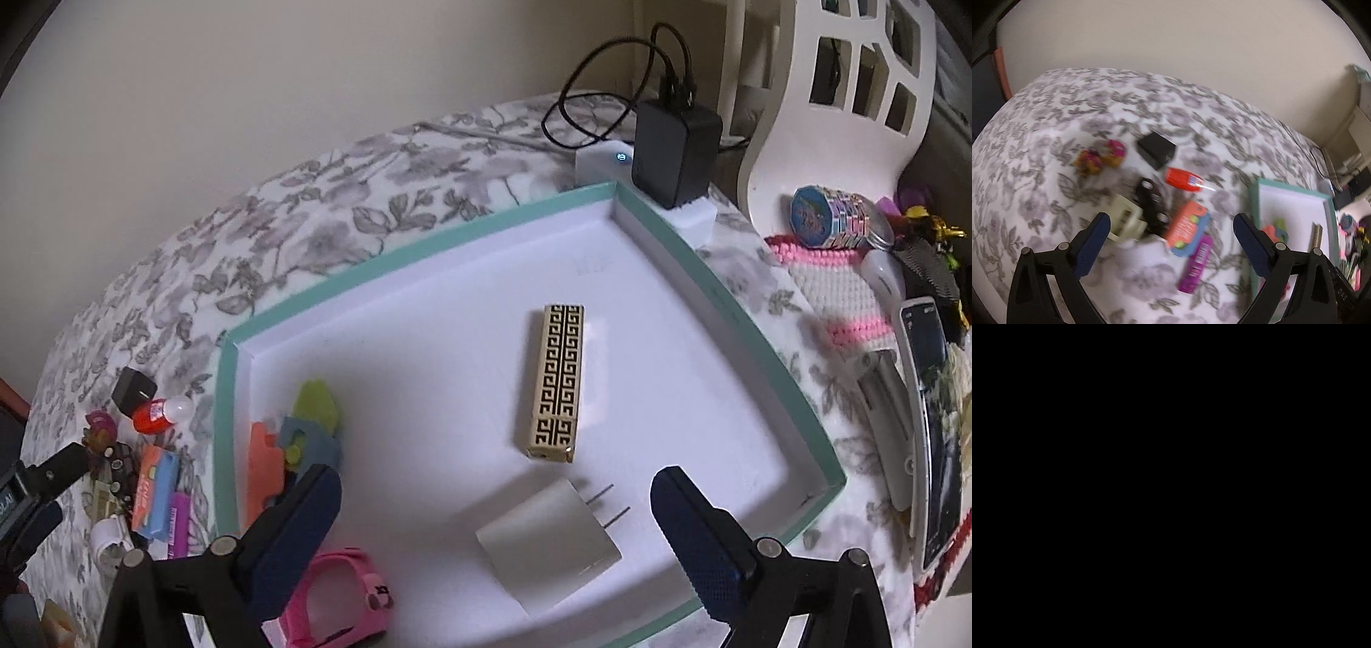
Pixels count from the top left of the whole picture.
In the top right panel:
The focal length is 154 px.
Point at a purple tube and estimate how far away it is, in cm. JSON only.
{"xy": [1196, 264], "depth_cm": 15.8}
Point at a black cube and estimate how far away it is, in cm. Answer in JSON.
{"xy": [1157, 149], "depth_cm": 21.8}
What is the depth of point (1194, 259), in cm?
16.3
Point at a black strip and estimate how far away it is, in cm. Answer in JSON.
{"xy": [1151, 204], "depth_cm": 17.3}
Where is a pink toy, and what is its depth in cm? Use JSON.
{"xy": [1104, 158], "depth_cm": 20.0}
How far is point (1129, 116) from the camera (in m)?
0.288
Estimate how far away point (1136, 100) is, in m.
0.324
